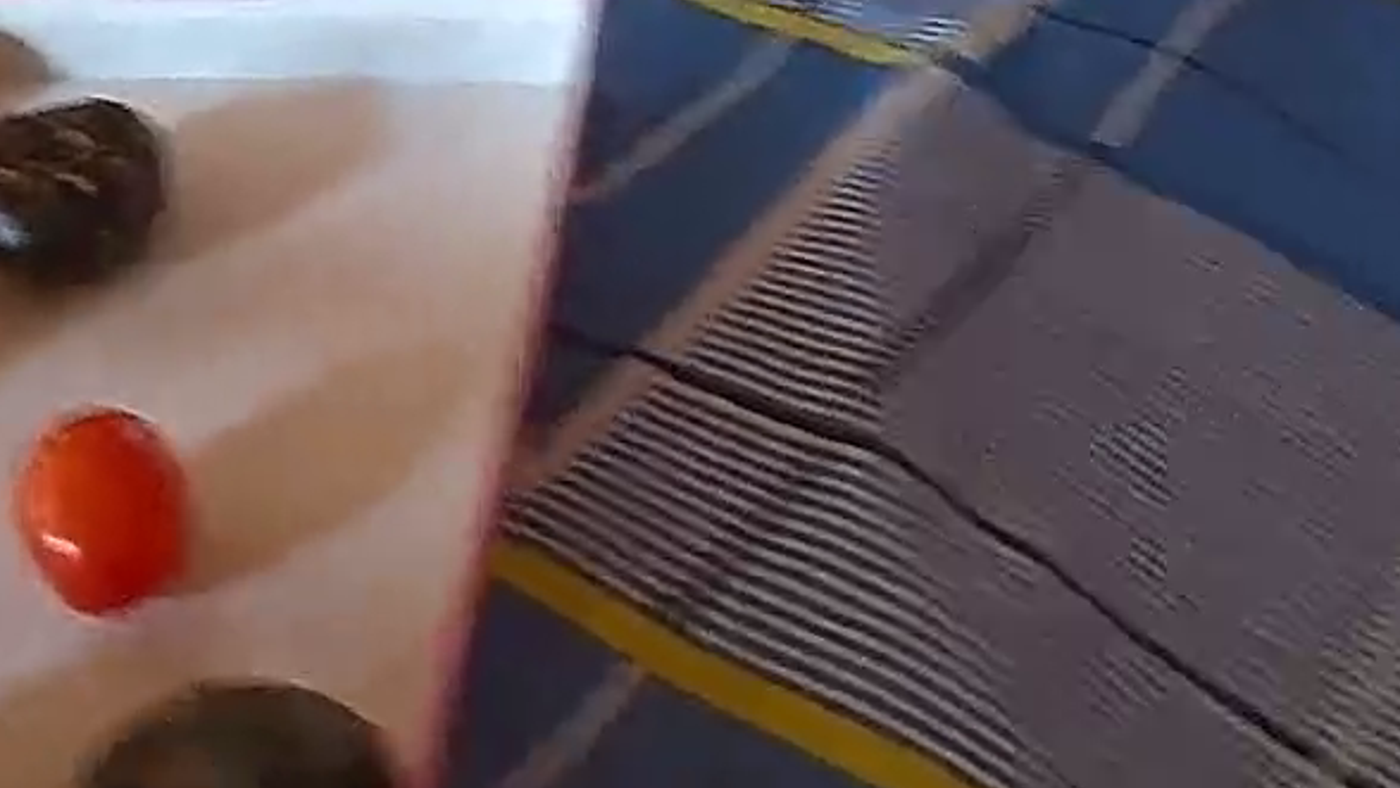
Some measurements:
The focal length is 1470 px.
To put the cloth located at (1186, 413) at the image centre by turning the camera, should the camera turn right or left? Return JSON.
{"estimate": "right"}
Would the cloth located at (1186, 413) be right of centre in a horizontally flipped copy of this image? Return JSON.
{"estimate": "no"}
